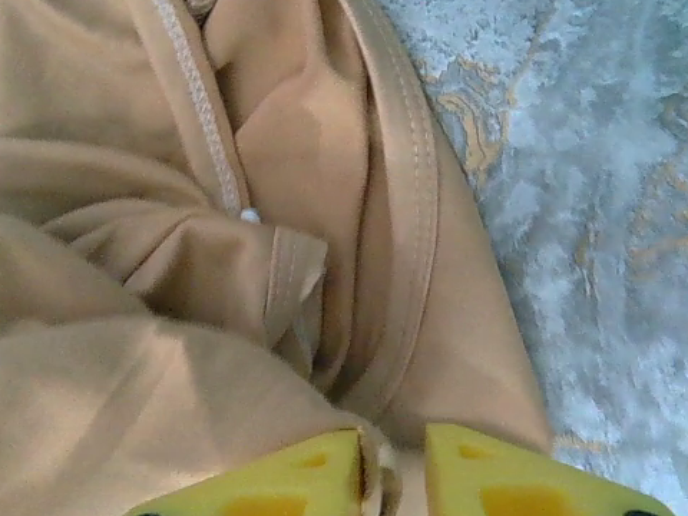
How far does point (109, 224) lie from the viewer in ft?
0.494

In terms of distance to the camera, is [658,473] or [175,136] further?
[175,136]

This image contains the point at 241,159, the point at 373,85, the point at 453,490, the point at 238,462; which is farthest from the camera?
the point at 241,159

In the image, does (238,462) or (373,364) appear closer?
(238,462)

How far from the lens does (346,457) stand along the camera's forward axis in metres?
0.081

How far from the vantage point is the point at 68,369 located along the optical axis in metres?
0.108

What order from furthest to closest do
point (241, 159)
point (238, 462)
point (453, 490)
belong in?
point (241, 159) → point (238, 462) → point (453, 490)

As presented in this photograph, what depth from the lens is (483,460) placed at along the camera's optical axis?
0.077 metres

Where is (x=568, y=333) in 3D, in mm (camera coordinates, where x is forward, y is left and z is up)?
(140, -58, -19)

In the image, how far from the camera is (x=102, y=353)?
111 millimetres

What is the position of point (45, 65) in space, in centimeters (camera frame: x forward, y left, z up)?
(15.1, 7.8, 5.1)

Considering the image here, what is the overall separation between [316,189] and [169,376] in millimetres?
65

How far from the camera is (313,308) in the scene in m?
0.153

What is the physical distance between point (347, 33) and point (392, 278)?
0.209ft

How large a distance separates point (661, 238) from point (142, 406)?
121 millimetres

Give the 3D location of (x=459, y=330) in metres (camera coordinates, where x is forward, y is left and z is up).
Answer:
(0.139, -0.029, -0.018)

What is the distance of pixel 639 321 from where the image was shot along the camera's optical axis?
0.134 m

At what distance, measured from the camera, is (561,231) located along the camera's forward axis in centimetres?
13.7

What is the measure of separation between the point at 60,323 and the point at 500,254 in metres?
0.105

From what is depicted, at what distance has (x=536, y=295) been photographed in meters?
0.142

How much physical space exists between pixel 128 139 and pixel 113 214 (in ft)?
0.079

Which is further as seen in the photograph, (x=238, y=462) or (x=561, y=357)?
(x=561, y=357)

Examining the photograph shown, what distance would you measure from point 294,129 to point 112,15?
0.182 feet
